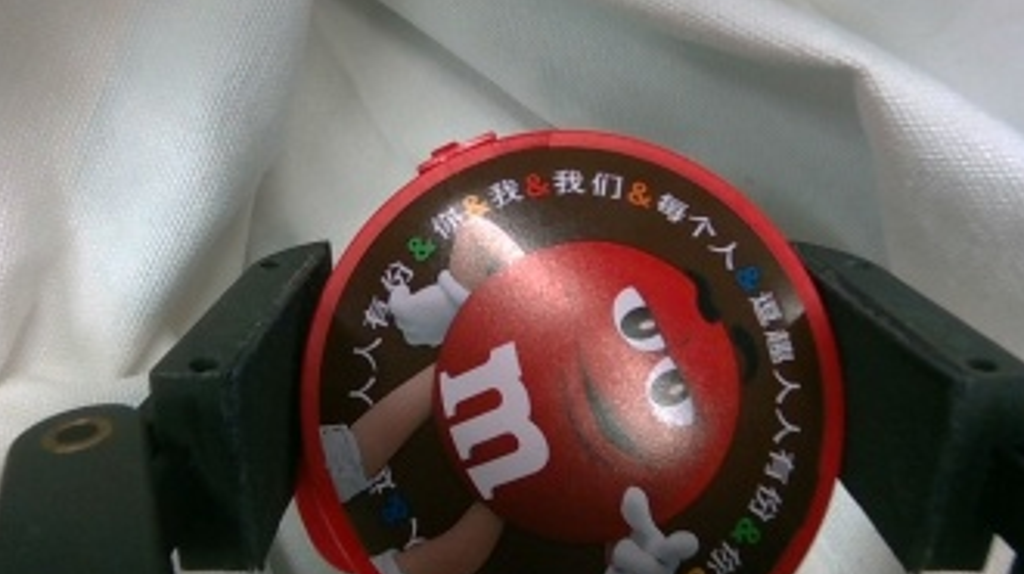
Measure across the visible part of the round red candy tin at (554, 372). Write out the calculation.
True size: about 6.2 cm
Endpoints: (305, 372), (839, 372)
Apparent size = 839 - 305 = 534 px
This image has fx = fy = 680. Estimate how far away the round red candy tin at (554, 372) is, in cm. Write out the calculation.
Distance = focal length * true size / apparent size = 680 * 6.2 / 534 = 7.9 cm
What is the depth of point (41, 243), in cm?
11.4
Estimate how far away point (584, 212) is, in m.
0.082
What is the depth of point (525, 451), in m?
0.075
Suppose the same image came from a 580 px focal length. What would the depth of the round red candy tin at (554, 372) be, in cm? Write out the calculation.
Distance = focal length * true size / apparent size = 580 * 6.2 / 534 = 6.7 cm
